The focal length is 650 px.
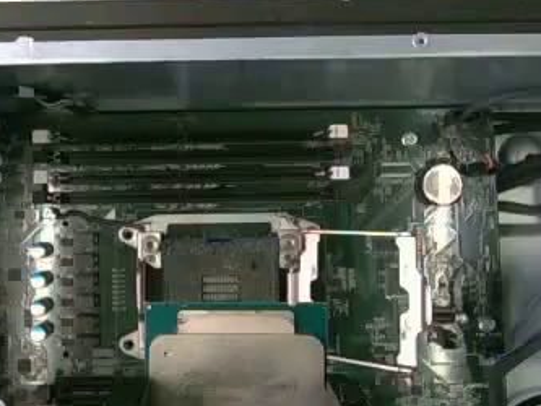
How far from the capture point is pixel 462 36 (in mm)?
190

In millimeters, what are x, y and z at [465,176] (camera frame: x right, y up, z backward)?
(99, 14, -343)

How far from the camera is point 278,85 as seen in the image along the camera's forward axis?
0.280 metres

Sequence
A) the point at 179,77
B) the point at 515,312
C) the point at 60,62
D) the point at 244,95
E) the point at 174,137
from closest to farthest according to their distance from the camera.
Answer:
the point at 60,62, the point at 179,77, the point at 244,95, the point at 174,137, the point at 515,312

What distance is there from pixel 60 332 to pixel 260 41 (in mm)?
206

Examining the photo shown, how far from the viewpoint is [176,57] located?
183 millimetres

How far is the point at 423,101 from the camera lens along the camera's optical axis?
33.2cm

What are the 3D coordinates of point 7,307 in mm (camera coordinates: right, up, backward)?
(-134, -54, -321)

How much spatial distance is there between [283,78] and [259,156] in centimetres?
7.5

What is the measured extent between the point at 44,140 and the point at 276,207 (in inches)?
4.77

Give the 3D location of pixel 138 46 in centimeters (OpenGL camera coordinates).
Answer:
(-3.8, 4.5, -18.2)

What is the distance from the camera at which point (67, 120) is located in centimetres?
32.2

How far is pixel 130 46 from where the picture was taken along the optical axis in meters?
0.181

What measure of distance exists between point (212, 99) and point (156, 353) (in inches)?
6.97

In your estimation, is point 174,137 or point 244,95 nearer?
point 244,95

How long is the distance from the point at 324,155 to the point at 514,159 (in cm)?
10.9

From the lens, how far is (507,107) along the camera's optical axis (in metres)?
0.353

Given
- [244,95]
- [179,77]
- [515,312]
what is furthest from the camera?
[515,312]

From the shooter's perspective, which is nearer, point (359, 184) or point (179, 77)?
point (179, 77)

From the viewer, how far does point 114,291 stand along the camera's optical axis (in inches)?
12.81

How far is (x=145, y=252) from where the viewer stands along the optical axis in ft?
1.056

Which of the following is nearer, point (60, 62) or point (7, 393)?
point (60, 62)

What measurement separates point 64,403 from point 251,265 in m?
0.115
